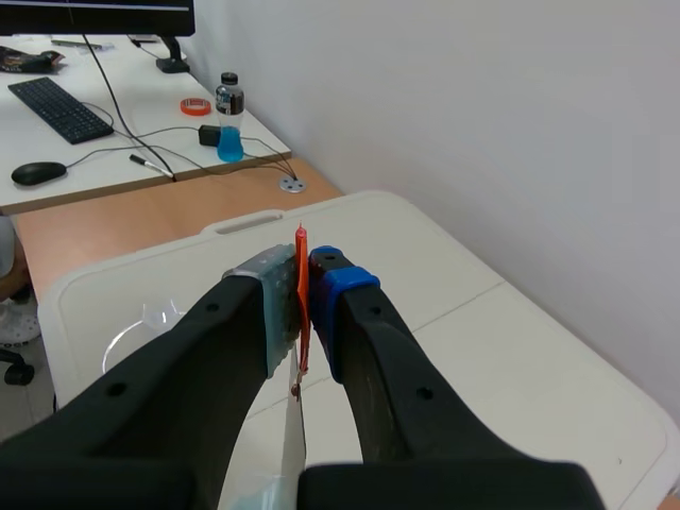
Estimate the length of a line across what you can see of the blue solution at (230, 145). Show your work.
Physical size ≈ 9.0 cm
Opposite edges: (230, 126), (230, 162)
Apparent size = 162 - 126 = 36 px
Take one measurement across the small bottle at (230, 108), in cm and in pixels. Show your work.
Physical size ≈ 22.4 cm
Opposite edges: (230, 72), (230, 162)
Apparent size = 162 - 72 = 90 px
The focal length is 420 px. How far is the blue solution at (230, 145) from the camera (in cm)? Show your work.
Distance from the camera = focal length · physical size / apparent size = 420 · 9.0 / 36 = 105.0 cm
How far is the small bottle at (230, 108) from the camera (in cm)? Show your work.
Distance from the camera = focal length · physical size / apparent size = 420 · 22.4 / 90 = 104.5 cm
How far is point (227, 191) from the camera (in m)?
1.015
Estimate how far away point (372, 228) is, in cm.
64.3
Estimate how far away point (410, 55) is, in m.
0.772
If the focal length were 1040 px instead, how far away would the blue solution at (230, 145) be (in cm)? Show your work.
Distance from the camera = focal length · physical size / apparent size = 1040 · 9.0 / 36 = 260.0 cm
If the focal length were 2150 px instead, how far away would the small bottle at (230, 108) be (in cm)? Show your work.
Distance from the camera = focal length · physical size / apparent size = 2150 · 22.4 / 90 = 535.1 cm
